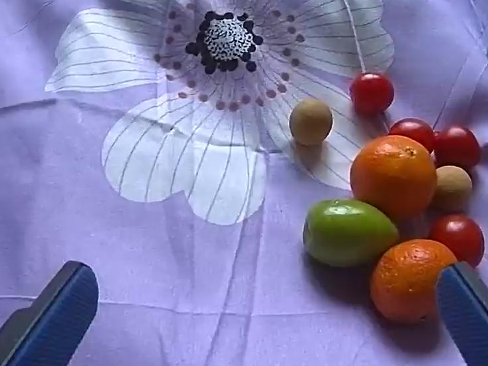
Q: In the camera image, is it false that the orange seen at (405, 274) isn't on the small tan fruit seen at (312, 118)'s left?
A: No.
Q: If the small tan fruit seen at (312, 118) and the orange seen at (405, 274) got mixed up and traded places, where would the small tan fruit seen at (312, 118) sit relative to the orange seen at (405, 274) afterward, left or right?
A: Right.
